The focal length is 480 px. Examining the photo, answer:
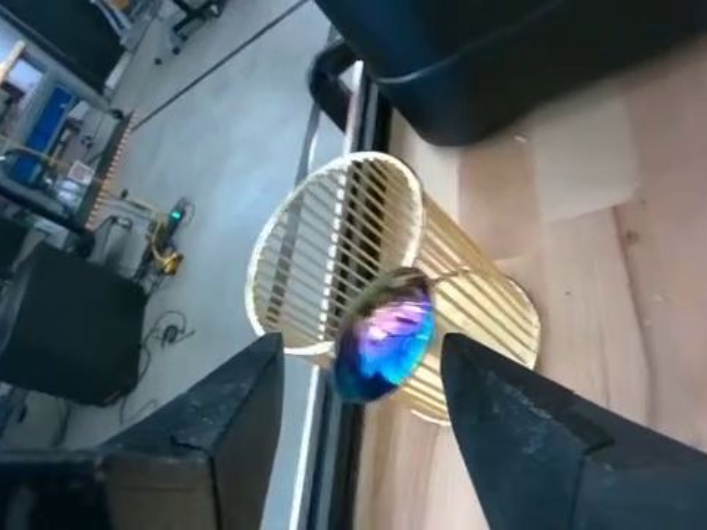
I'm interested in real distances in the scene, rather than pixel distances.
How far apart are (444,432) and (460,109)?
0.541 feet

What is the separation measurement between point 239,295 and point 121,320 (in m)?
0.73

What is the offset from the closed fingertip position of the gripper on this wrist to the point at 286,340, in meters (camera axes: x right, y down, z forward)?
(-0.026, 0.006, 0.055)

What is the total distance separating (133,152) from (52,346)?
222.4 cm

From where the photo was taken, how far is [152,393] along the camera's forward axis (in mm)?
1957

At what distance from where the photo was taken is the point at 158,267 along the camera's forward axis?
2.45 meters

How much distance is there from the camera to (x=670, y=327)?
0.600 feet

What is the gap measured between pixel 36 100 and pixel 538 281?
4647 mm

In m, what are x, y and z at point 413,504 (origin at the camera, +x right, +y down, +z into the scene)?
(0.026, 0.106, 0.212)

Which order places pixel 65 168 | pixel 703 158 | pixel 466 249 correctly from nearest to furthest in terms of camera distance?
1. pixel 466 249
2. pixel 703 158
3. pixel 65 168

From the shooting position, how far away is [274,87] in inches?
98.96

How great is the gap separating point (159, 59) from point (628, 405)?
5.03 meters

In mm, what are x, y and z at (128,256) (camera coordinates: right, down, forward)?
(-1340, -48, 2753)

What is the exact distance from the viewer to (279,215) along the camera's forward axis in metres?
0.20

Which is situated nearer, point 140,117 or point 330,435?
point 330,435

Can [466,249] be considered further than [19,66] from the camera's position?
No

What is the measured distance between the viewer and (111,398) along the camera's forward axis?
2.11m

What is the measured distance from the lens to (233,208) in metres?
2.21

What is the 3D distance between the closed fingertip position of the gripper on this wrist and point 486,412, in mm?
33

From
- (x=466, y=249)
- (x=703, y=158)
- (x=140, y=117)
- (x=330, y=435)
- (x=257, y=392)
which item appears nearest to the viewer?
(x=257, y=392)

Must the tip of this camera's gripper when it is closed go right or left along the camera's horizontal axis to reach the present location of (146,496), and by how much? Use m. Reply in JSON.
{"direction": "left", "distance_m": 0.020}

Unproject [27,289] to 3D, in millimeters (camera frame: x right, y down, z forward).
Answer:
(-1341, 100, 1859)

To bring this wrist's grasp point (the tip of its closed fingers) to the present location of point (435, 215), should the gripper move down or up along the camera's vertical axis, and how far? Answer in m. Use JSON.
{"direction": "up", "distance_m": 0.036}

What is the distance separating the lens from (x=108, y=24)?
4479mm

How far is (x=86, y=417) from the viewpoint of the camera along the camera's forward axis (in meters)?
2.24

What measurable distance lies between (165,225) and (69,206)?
52.72 inches

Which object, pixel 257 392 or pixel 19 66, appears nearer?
pixel 257 392
